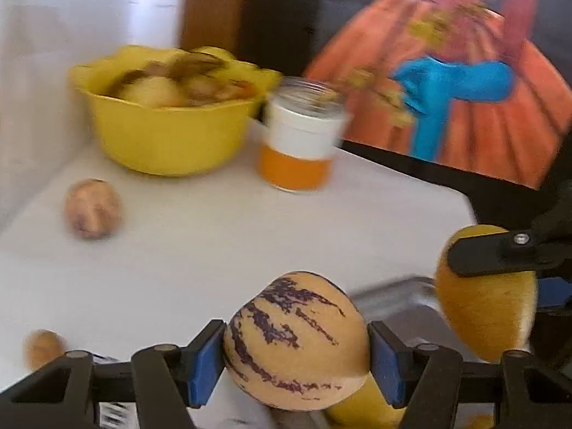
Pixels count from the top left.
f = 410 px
Suppose a cable pulls the striped fruit at pixel 297,345 and the small tan round fruit at pixel 94,214 toward the lens at the same speed. Does the small tan round fruit at pixel 94,214 arrive first?
(1) yes
(2) no
2

Was the camera aimed too far left to have the yellow bowl at pixel 170,140 centred?
(1) yes
(2) no
2

If a lamp at the camera lit two equally pale objects, which would get more light, the small tan round fruit at pixel 94,214 or the striped fruit at pixel 297,345?
(1) the striped fruit
(2) the small tan round fruit
1

Sweeping your eyes across the image from right to left, which do you reach first, the striped fruit at pixel 297,345 or the small tan round fruit at pixel 94,214?
(1) the striped fruit
(2) the small tan round fruit
1

With only leftward moves allowed in the camera's view, which of the small tan round fruit at pixel 94,214 or the striped fruit at pixel 297,345 should be moved to close the gap between them?
(1) the striped fruit
(2) the small tan round fruit
1

Laying a cloth over one half of the frame, left or right, which half leaves the part of the yellow bowl at pixel 170,140 uncovered?
(1) right
(2) left
1

